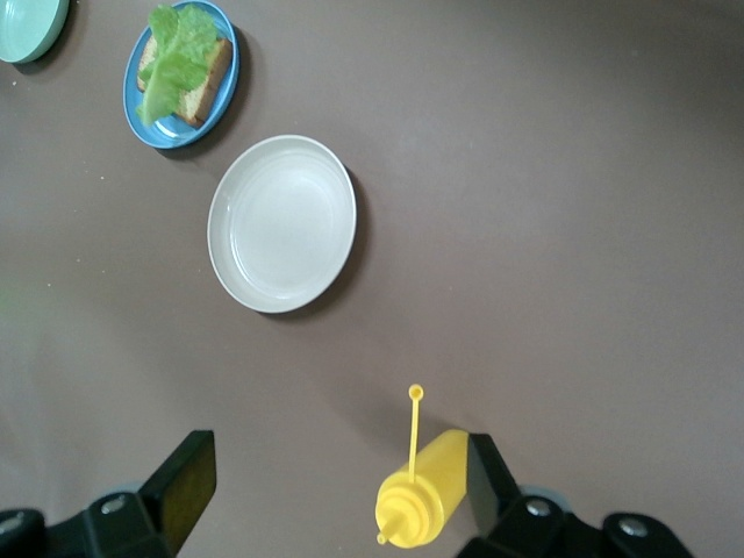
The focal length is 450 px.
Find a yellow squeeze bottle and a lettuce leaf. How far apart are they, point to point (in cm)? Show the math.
Yellow squeeze bottle: at (420, 496), depth ~ 28.8 cm
Lettuce leaf: at (184, 34), depth ~ 55.7 cm
Difference across the image ~ 52.2 cm
Depth difference = 55.7 - 28.8 = 26.9 cm
Straight-line distance = sqrt(difference across the image**2 + depth difference**2) = sqrt(52.2**2 + 26.9**2) = 58.7 cm
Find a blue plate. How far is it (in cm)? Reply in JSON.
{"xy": [169, 133], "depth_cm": 59.5}
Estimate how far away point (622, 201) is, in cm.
38.5
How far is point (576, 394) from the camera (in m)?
0.387
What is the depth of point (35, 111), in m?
0.751
